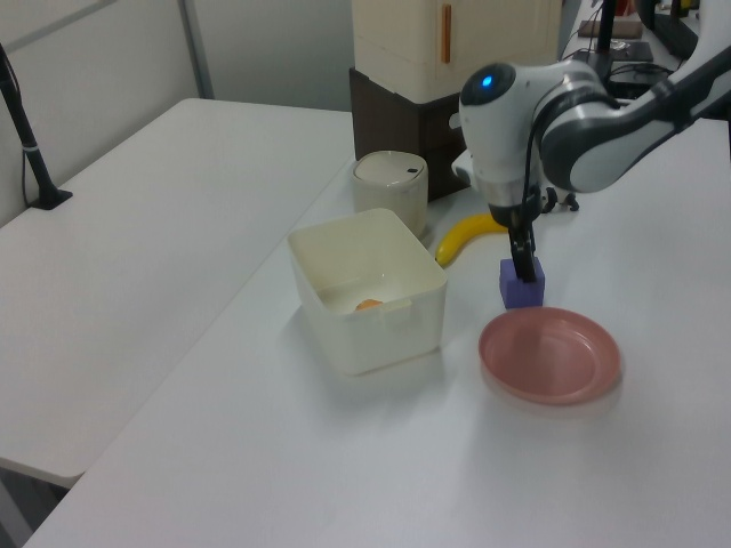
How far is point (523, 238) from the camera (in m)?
0.995
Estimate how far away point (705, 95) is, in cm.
75.0
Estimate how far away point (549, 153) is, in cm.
79.8
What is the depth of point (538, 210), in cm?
97.1
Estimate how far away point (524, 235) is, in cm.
98.8
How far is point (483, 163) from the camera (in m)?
0.893
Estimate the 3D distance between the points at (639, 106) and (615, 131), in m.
0.037
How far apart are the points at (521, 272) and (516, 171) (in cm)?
17.6
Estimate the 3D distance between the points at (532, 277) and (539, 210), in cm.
11.4
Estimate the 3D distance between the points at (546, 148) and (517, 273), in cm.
24.4
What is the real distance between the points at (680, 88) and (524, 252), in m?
0.307
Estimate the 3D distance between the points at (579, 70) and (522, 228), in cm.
23.4
